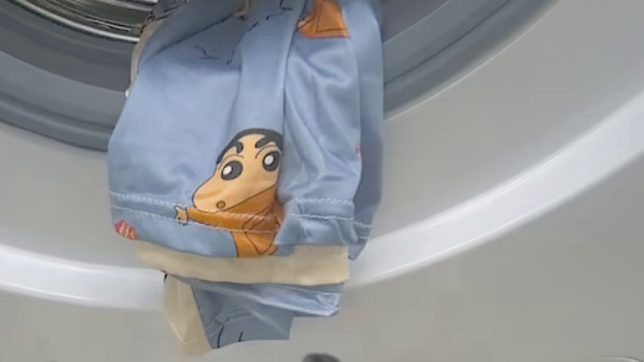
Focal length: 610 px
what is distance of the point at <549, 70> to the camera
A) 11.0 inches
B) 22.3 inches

A) 11.0 inches

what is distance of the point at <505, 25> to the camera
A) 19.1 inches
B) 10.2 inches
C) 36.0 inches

B) 10.2 inches

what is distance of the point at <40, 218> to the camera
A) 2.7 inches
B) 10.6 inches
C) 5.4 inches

B) 10.6 inches

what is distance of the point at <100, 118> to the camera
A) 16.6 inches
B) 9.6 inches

B) 9.6 inches

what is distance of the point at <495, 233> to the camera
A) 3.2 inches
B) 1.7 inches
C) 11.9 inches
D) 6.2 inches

C) 11.9 inches

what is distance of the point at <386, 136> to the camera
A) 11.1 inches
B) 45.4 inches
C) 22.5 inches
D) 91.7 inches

A) 11.1 inches

